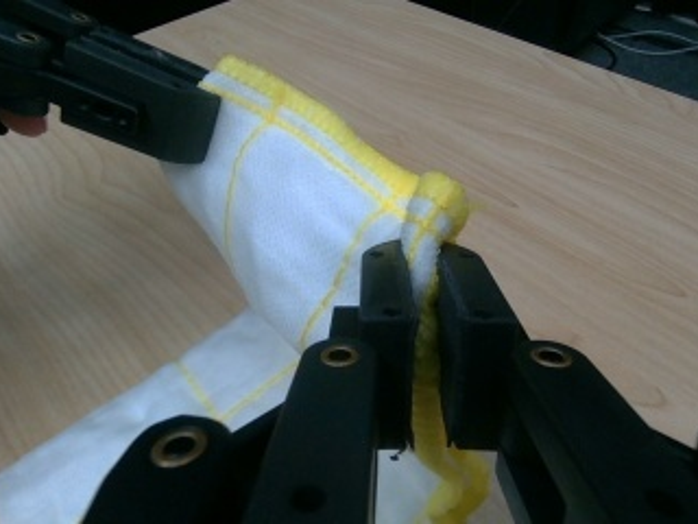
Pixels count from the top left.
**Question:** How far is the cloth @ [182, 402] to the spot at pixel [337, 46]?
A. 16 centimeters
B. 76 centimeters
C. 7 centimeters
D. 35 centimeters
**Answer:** D

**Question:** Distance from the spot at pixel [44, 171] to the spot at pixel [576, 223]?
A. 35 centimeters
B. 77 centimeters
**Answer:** A

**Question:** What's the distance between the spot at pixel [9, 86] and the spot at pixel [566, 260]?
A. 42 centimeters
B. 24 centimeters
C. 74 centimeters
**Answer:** B

